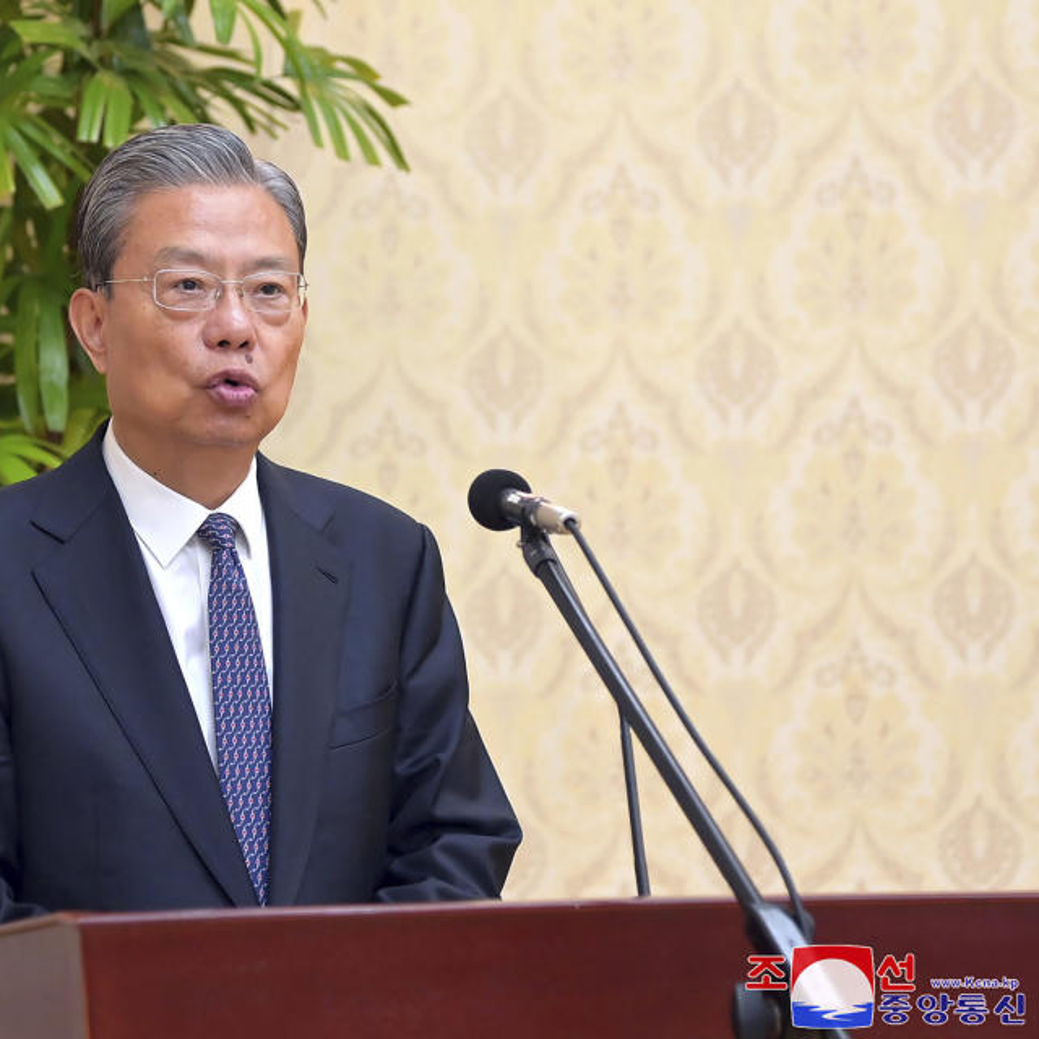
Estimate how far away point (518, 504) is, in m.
4.530
